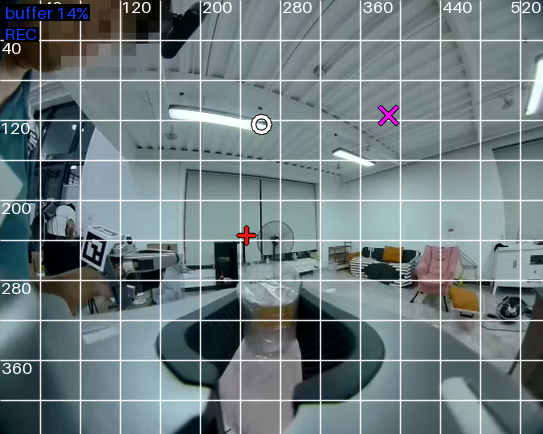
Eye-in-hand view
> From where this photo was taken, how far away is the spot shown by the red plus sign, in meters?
3.62
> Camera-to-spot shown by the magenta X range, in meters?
1.71
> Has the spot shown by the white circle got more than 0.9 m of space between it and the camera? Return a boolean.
true
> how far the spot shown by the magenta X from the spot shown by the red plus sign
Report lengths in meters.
3.59
